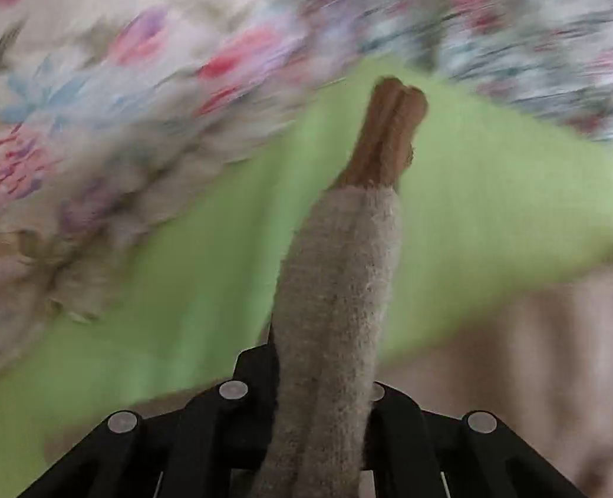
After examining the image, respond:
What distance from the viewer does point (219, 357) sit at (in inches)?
6.83

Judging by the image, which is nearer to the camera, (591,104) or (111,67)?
(111,67)

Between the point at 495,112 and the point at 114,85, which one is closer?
the point at 114,85

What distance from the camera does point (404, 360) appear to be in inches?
7.05

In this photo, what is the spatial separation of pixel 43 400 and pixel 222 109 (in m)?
0.20

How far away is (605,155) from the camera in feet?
0.91

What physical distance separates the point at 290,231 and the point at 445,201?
10.4 cm

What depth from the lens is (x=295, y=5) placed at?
0.821 ft

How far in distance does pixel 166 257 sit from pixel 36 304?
80 millimetres

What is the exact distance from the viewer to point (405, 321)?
18.9 centimetres

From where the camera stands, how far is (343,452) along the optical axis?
7.2cm

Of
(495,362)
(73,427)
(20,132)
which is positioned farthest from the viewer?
(495,362)

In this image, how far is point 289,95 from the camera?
245 millimetres

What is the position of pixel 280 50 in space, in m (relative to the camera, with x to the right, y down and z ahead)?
(-0.019, -0.141, 0.232)

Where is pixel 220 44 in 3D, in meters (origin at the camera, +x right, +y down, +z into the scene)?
(-0.050, -0.119, 0.184)

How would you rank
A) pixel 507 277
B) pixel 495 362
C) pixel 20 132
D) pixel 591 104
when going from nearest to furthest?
pixel 20 132 < pixel 495 362 < pixel 507 277 < pixel 591 104

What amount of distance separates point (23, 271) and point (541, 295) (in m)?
0.28

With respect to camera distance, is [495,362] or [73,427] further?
[495,362]

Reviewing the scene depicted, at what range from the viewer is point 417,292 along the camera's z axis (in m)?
0.20

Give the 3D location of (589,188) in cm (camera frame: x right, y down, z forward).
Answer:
(25.8, -5.0, 25.4)

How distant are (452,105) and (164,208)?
0.23 m

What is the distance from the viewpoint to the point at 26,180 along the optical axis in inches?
4.94

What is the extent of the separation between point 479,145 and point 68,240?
28.5 cm
